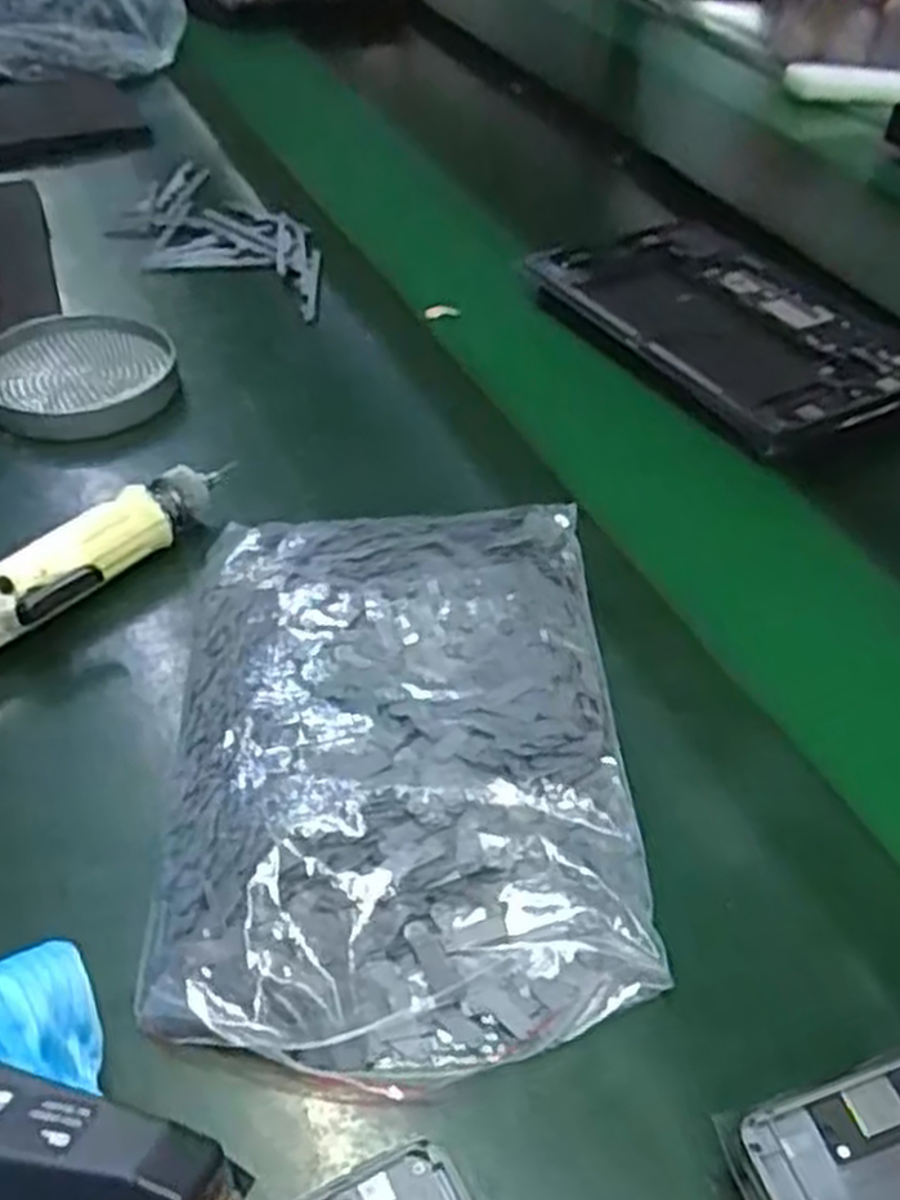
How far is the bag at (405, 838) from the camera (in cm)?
42.6
